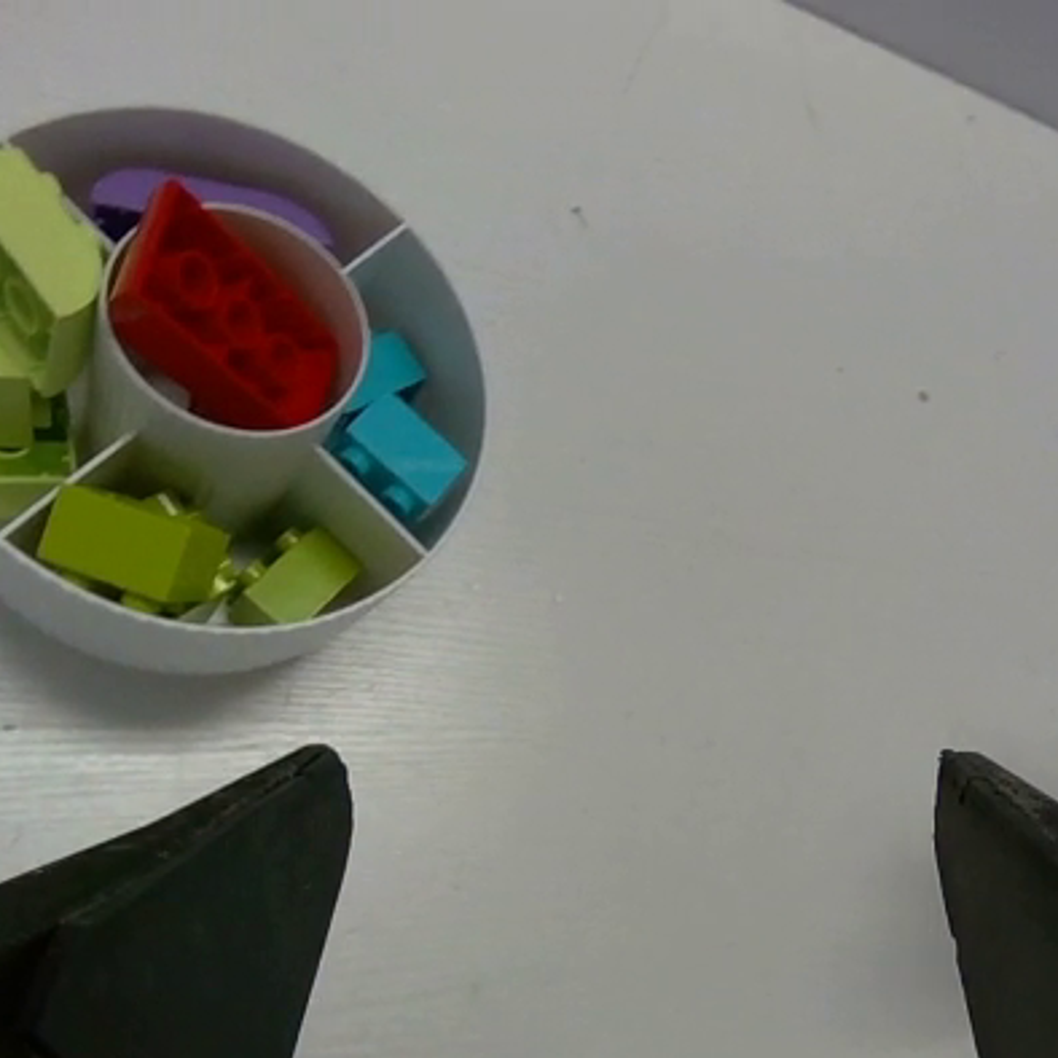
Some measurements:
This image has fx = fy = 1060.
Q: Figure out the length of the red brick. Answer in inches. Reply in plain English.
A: Roughly 2.4 inches.
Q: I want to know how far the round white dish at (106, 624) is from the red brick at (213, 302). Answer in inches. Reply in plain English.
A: About 3.4 inches.
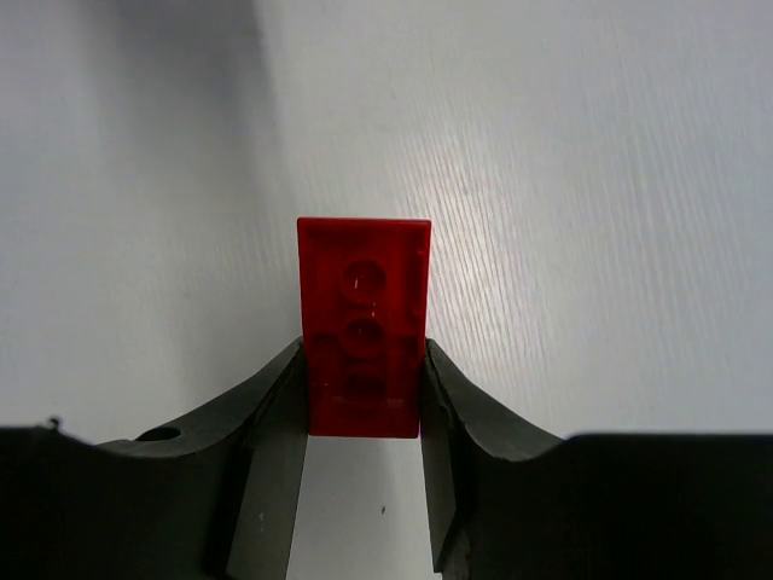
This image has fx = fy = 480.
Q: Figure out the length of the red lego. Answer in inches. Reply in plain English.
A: Roughly 2.4 inches.
